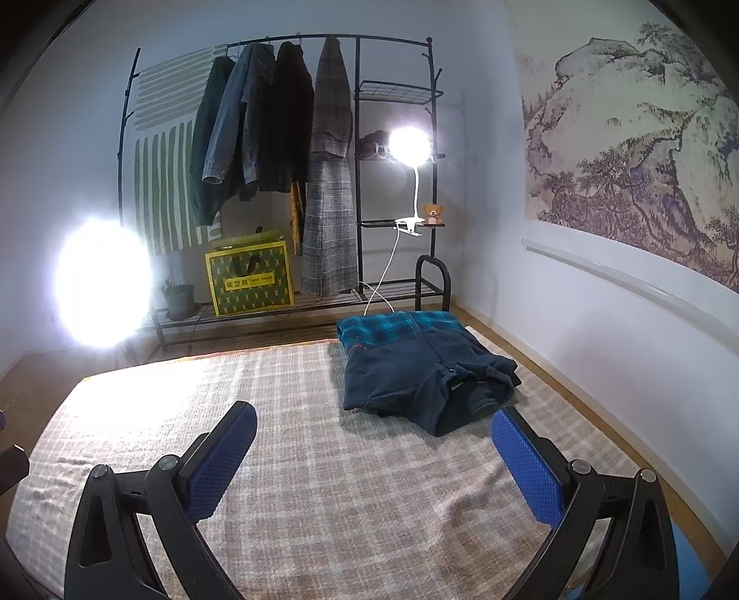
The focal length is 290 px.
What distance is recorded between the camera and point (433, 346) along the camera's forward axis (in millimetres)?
546

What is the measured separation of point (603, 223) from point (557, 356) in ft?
1.904

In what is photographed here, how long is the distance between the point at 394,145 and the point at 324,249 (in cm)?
48.9

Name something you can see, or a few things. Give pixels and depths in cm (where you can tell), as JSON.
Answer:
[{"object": "yellow-green box", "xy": [250, 281], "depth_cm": 107.4}, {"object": "clip lamp", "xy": [409, 143], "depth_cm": 93.4}, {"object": "black clothes rack", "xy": [358, 184]}, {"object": "wall", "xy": [600, 299], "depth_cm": 78.8}, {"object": "potted plant", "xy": [178, 299], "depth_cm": 102.0}]

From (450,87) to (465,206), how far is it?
2.605ft

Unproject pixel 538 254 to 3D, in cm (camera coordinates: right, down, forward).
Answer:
(71.6, -27.8, 105.7)

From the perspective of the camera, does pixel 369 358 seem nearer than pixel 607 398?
Yes

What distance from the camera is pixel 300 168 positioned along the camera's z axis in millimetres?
894

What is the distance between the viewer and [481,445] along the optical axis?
0.366m

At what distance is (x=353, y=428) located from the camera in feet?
1.328

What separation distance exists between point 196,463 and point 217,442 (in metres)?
0.012

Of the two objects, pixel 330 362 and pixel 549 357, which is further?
pixel 549 357

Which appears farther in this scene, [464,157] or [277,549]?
[464,157]

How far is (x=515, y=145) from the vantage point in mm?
1014

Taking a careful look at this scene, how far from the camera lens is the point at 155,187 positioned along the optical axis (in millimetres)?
809

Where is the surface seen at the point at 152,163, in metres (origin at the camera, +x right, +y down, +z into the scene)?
(-0.900, -0.635, 0.762)

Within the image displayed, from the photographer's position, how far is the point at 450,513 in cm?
26.7

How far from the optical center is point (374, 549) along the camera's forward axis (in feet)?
0.751
